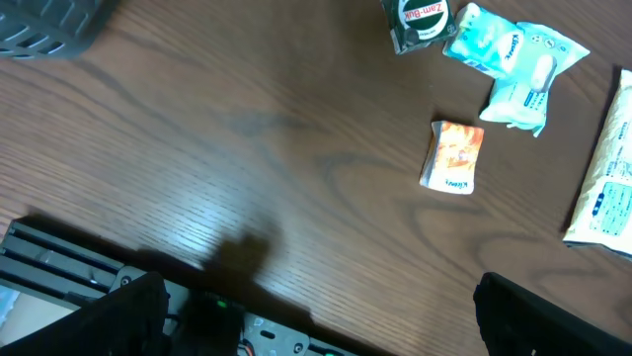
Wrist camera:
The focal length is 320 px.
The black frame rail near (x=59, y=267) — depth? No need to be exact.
About 0.30 metres
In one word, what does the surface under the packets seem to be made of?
Wood
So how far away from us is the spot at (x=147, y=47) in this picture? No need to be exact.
About 0.31 metres
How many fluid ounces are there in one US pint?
There are 16 US fluid ounces in one US pint.
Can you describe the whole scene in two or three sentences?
Several small packets, including a green one, blue-and-white ones and an orange-and-white one, lie on a brown wood-grain surface. A dark slotted container is partly visible at the top left, and a dark metal rail runs along the lower left. Black gripper fingers show at the bottom edges of the view.
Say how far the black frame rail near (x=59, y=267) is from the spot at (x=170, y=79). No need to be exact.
About 0.21 metres
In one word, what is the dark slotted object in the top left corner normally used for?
Storage
